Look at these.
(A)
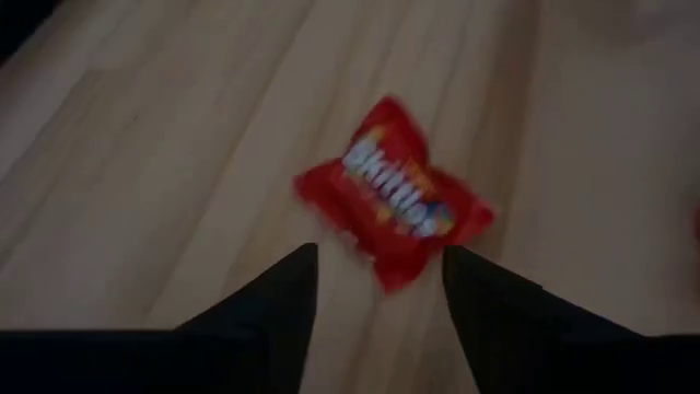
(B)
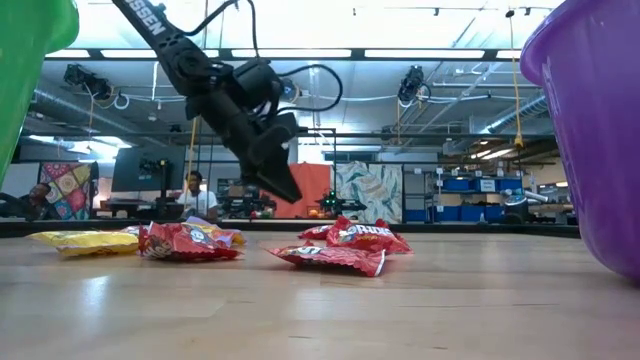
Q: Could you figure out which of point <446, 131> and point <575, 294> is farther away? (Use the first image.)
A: point <446, 131>
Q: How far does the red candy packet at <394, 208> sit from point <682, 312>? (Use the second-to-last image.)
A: 15.1cm
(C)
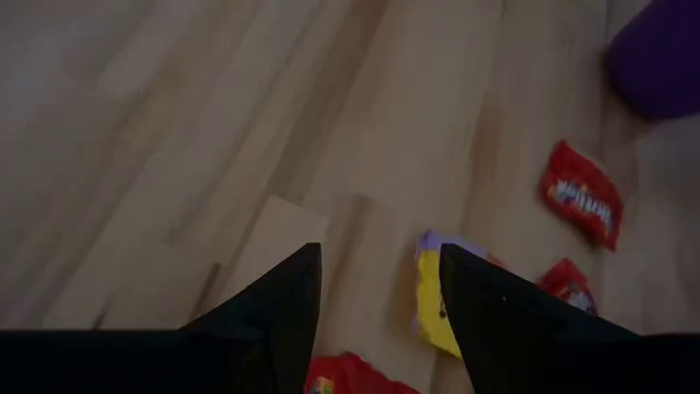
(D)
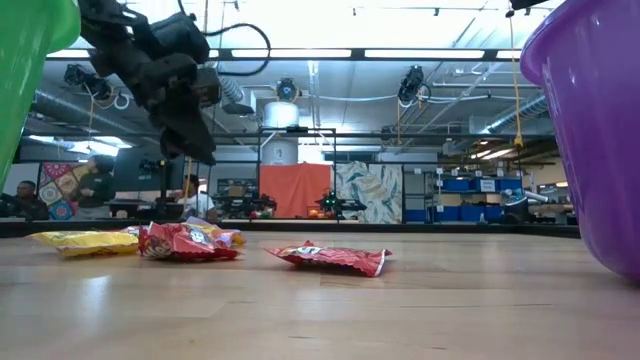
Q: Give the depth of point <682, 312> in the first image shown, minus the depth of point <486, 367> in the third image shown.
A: 9.3cm
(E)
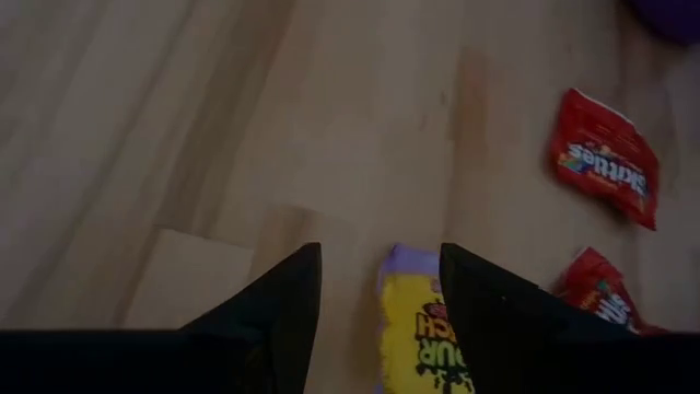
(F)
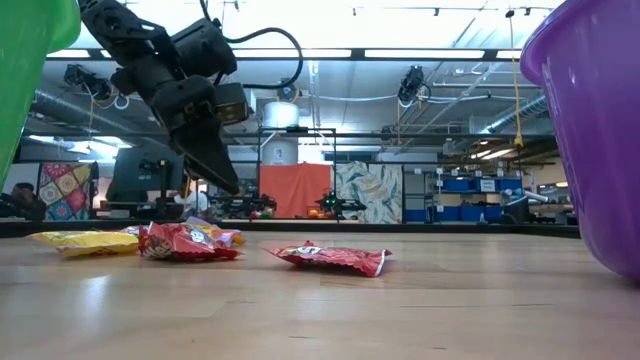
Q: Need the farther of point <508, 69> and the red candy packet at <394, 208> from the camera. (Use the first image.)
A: point <508, 69>
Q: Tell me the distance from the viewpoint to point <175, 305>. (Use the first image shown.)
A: 15.1cm
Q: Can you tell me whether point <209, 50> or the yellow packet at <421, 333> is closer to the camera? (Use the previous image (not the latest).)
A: the yellow packet at <421, 333>
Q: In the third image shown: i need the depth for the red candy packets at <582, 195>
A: 29.9cm
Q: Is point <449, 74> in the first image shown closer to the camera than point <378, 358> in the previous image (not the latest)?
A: no
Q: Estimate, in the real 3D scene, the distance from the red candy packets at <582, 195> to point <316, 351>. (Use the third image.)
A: 25.4cm
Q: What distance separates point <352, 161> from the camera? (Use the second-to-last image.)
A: 18.9cm
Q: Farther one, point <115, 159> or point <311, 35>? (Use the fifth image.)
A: point <311, 35>
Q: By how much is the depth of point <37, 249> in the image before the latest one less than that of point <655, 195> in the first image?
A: 5.5cm
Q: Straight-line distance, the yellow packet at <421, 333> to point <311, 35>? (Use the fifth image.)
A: 17.0cm
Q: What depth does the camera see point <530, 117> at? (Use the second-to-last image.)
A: 23.3cm
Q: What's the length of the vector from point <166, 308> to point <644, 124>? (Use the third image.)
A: 48.2cm
